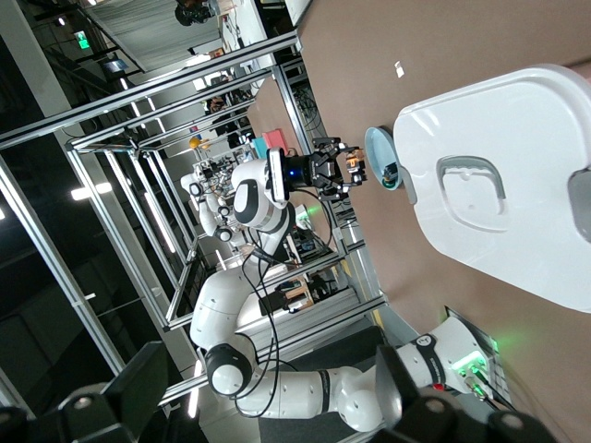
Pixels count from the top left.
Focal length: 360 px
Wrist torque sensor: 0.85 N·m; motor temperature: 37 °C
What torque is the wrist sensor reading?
0.85 N·m

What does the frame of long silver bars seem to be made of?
It seems to be made of metal.

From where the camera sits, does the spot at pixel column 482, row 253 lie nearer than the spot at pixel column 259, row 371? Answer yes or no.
Yes

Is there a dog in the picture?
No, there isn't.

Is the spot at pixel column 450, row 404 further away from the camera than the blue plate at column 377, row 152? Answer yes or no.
No

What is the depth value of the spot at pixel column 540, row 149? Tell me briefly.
I'd say 0.308 m.

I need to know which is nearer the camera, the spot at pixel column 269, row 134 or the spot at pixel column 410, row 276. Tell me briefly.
Should be the spot at pixel column 410, row 276.

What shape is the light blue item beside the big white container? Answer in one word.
Round

